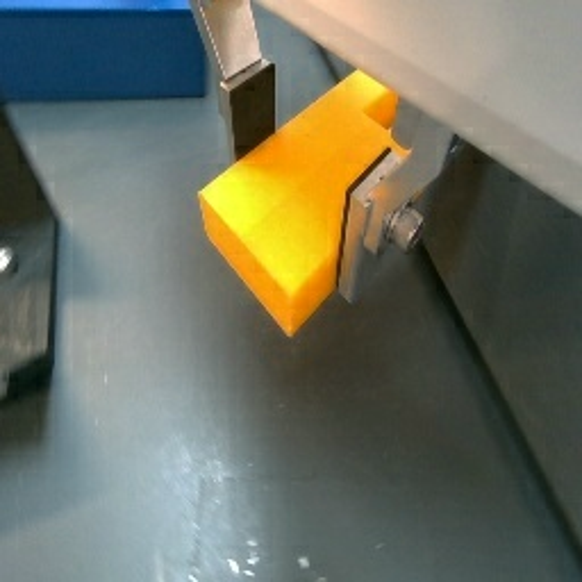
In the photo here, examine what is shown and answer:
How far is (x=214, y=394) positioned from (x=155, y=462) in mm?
34

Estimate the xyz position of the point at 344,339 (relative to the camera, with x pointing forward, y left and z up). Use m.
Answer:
(0.187, -0.031, -0.019)

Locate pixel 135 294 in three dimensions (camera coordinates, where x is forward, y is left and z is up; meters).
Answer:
(0.194, 0.082, -0.001)

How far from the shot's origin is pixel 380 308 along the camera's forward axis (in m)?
0.196

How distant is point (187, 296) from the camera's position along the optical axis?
195 millimetres

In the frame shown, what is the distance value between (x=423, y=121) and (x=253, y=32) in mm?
81

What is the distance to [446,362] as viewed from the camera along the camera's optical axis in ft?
0.602

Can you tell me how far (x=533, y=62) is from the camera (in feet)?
0.179

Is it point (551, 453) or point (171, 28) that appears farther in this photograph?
point (171, 28)

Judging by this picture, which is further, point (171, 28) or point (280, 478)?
point (171, 28)

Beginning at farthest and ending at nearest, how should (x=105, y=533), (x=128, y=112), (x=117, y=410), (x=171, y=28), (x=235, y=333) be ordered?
1. (x=128, y=112)
2. (x=171, y=28)
3. (x=235, y=333)
4. (x=117, y=410)
5. (x=105, y=533)

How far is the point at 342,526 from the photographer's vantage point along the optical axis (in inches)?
5.81

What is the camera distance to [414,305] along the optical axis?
0.198 metres

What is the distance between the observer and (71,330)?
0.182 m

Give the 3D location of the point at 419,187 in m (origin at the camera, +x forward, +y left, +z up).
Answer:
(0.110, -0.042, 0.024)

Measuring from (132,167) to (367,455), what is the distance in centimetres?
20.0

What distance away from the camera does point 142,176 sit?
0.235 metres

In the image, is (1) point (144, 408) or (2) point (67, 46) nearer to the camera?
(1) point (144, 408)

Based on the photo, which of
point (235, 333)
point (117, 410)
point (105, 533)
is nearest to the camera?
point (105, 533)

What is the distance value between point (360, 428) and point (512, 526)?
6.9cm

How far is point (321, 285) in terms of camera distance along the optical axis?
137 millimetres

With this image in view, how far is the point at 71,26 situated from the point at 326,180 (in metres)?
0.209

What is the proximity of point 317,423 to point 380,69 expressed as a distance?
124mm
